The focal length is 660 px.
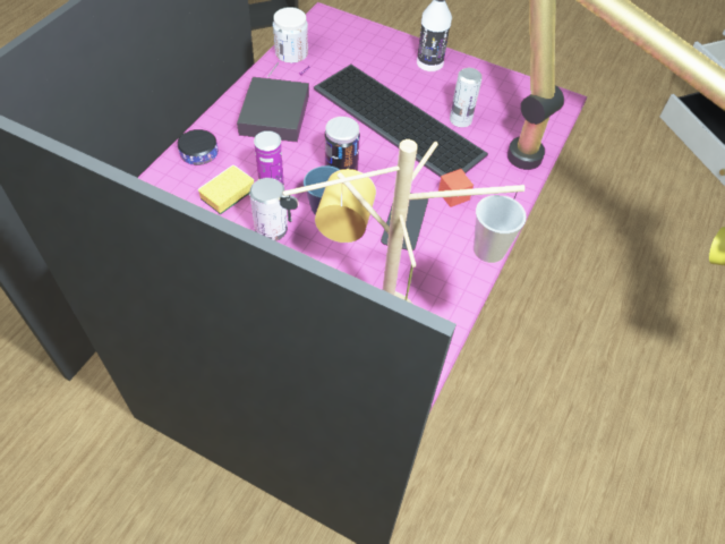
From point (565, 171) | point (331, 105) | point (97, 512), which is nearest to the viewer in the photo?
point (331, 105)

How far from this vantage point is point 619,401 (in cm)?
197.3

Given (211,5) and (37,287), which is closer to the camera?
(37,287)

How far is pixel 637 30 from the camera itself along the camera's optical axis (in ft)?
3.649

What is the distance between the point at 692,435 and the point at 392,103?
1289 mm

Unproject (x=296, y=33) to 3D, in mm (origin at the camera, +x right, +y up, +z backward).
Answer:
(-159, 573, -1595)

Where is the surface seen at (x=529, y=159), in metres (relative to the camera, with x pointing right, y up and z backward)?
(0.366, 0.247, -1.455)

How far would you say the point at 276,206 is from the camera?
1250mm

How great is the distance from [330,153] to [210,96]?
2.549 ft

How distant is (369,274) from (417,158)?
331mm

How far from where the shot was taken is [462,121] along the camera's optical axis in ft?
5.039

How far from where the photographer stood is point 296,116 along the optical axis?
149.3 cm

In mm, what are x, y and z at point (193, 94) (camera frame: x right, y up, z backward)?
(-485, 507, -1902)

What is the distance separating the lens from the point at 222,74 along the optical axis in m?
1.995

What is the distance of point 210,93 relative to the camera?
6.488 feet

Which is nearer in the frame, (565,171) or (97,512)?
(97,512)

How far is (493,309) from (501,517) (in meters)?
0.654

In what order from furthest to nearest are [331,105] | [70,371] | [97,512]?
[70,371] → [97,512] → [331,105]

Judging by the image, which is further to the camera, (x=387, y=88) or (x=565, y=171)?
(x=565, y=171)

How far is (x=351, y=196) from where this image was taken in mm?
1132

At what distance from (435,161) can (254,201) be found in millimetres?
439

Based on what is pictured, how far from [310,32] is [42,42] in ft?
2.193

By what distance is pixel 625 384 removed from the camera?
200.7 cm
